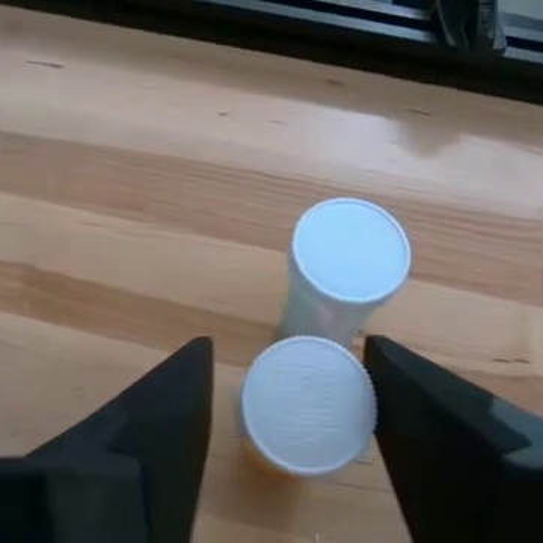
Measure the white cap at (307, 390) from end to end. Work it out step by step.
Physical size ≈ 2.5 cm
Edge pixels: (307, 337), (307, 474)
Size in the image = 474 - 337 = 137 px
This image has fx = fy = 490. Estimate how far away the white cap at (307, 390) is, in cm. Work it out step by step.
Distance = focal length * physical size / size in the image = 490 * 2.5 / 137 = 8.9 cm
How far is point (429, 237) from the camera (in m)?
0.176
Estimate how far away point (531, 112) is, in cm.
20.5
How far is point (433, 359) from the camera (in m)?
0.157
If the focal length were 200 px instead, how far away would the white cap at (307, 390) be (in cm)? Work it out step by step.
Distance = focal length * physical size / size in the image = 200 * 2.5 / 137 = 3.6 cm
